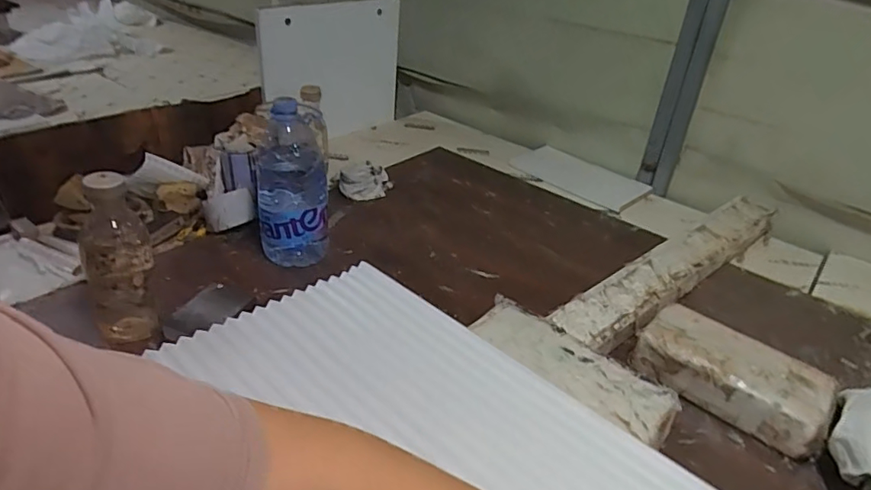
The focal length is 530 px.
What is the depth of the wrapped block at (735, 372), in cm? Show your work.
Edge pixels: (639, 332), (829, 427)
Real span ≈ 26.0 cm
Span in pixels = sqrt((829 - 639)^2 + (427 - 332)^2) = 212 px
Depth = focal length * real span / span in pixels = 530 * 26.0 / 212 = 65.0 cm
